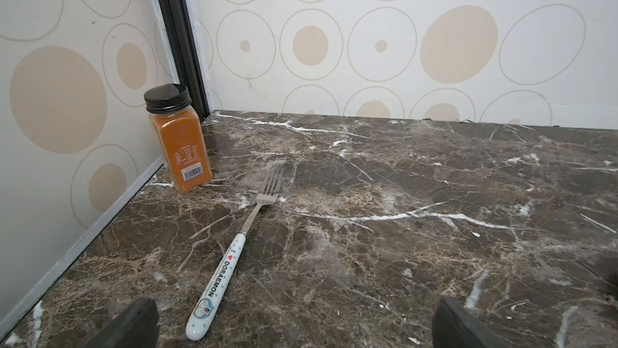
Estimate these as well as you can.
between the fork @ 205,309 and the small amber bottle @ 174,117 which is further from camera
The small amber bottle.

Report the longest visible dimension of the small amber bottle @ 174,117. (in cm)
10.8 centimetres.

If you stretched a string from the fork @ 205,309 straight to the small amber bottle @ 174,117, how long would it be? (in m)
0.169 metres.

